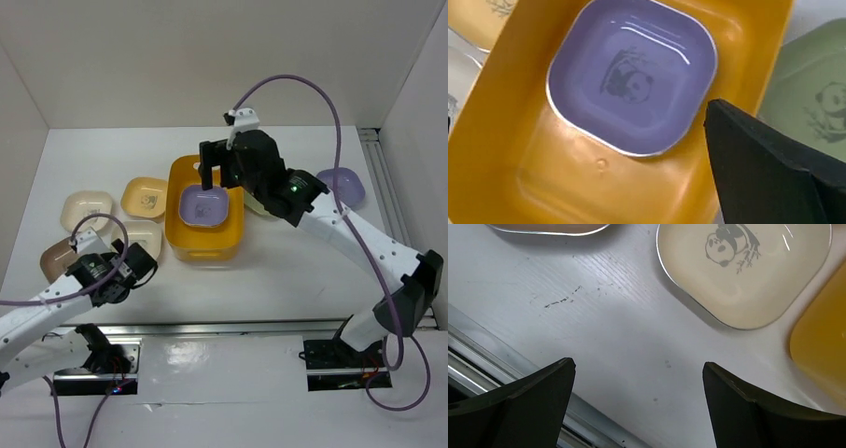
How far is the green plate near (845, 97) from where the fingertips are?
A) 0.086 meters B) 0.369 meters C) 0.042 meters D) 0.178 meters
B) 0.369 meters
